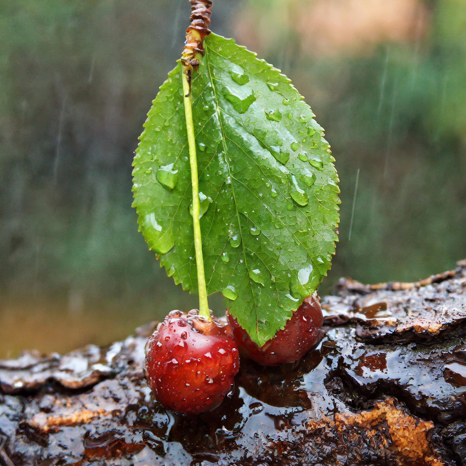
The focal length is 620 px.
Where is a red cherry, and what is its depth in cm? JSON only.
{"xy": [191, 362], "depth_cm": 11.6}
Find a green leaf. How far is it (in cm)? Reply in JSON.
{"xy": [240, 188], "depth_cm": 12.6}
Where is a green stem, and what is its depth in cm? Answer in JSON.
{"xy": [195, 196], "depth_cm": 12.2}
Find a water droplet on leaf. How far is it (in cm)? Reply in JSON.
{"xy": [156, 235], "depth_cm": 12.6}
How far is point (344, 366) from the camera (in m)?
0.128
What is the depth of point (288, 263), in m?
0.122
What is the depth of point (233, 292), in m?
0.124
